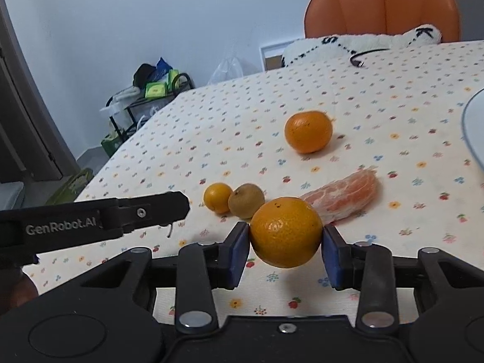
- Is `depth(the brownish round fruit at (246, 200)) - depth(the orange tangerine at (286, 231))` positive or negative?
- positive
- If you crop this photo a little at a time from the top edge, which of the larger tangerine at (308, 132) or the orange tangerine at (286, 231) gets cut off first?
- the larger tangerine
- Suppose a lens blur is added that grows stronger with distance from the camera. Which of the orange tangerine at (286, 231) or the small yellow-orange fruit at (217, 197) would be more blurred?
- the small yellow-orange fruit
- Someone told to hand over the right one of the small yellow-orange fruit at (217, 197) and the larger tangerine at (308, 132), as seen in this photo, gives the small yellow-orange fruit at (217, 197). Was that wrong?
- yes
